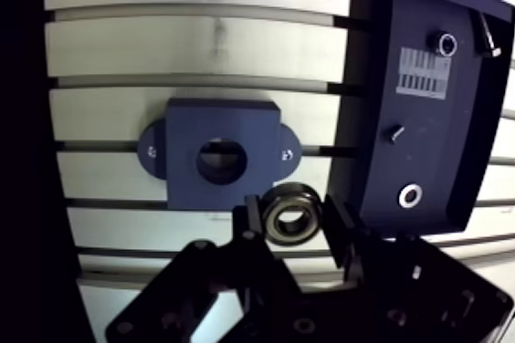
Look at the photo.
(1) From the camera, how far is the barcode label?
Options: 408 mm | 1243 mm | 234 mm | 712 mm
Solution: 234 mm
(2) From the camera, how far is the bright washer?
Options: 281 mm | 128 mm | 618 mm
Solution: 281 mm
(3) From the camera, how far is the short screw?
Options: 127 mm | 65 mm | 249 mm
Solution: 249 mm
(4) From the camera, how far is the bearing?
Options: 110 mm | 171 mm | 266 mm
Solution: 171 mm
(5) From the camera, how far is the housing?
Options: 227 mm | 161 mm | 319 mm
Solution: 227 mm
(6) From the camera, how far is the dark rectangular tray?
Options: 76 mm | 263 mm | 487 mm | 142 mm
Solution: 263 mm
